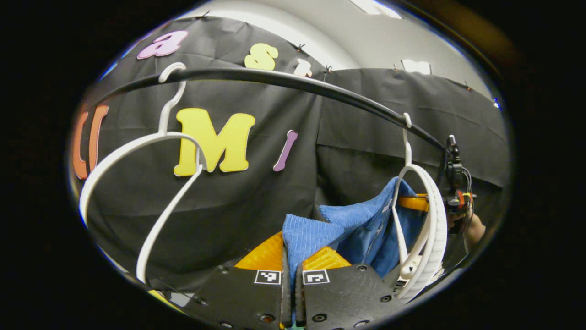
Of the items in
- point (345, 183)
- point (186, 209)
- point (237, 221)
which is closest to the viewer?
point (186, 209)

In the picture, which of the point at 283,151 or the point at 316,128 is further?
the point at 316,128

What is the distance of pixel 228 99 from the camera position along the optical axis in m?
0.48

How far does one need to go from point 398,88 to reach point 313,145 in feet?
2.33

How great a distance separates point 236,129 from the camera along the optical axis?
54.1 cm

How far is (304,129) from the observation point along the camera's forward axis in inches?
33.88

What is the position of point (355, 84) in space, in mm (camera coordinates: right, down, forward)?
(420, -615, 733)

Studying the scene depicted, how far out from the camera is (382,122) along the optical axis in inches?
27.35

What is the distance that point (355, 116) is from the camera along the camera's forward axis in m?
0.81

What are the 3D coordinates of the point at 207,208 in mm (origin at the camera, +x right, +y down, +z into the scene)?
(-343, 189, 508)

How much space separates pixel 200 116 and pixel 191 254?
704mm

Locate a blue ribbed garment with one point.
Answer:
(348, 229)

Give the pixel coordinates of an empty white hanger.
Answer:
(151, 183)

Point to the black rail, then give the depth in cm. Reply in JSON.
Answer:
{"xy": [293, 82], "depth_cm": 11.4}

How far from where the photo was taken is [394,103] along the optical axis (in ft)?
1.94

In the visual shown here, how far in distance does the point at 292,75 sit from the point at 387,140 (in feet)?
2.64

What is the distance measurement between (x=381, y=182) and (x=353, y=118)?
48.7 centimetres

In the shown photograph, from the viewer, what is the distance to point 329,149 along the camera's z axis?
97.7cm

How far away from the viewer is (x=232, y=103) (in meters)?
0.50

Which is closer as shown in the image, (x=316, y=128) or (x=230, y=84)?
(x=230, y=84)
